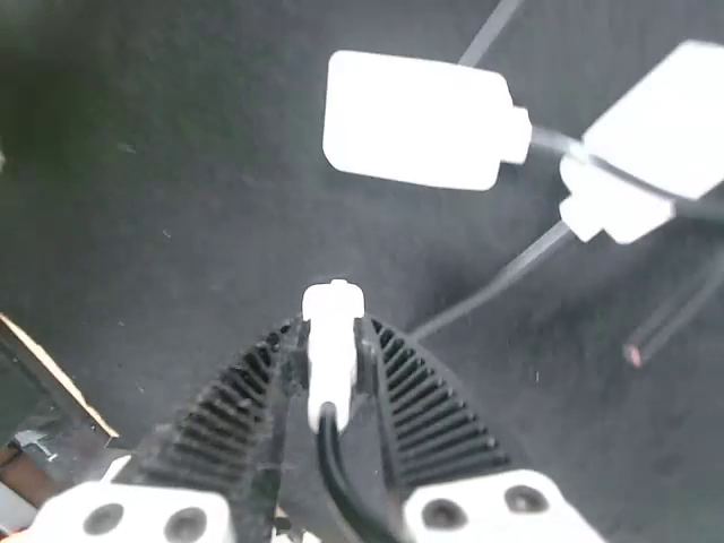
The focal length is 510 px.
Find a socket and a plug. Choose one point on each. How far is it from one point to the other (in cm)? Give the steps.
Socket: pixel (413, 119), depth ≈ 15.5 cm
Plug: pixel (334, 353), depth ≈ 11.9 cm
Offset across the image ≈ 6.8 cm
Depth offset = 15.5 - 11.9 = 3.6 cm
Distance = sqrt(offset across the image^2 + depth offset^2) = sqrt(6.8^2 + 3.6^2) = 7.7 cm
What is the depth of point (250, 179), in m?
0.176
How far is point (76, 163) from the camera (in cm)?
17.4
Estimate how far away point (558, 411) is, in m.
0.219
